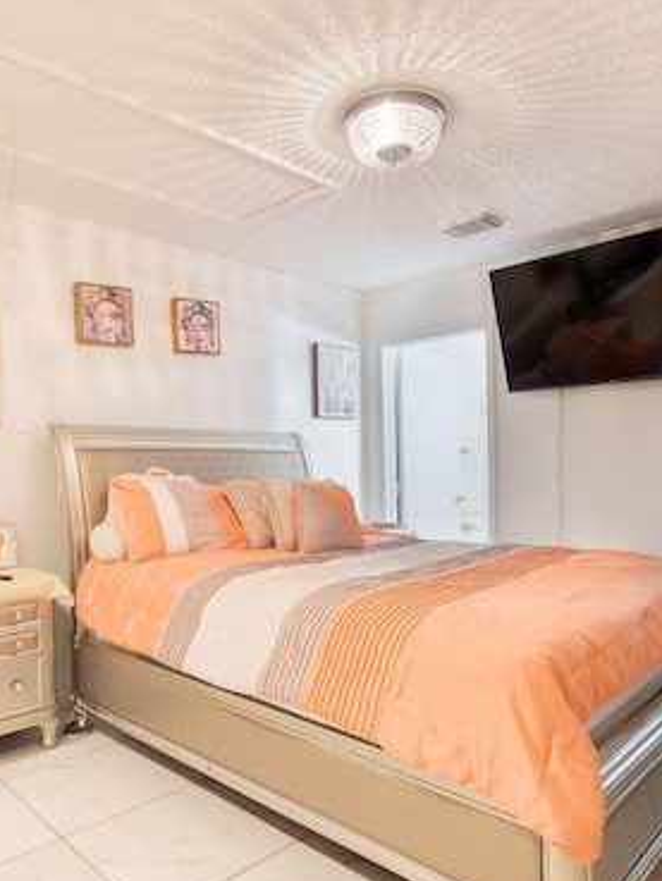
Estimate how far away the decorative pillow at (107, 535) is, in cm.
303.5
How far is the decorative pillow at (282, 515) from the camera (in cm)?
314.5
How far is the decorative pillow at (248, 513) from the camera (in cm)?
323.6
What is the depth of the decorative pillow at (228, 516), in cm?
330.3
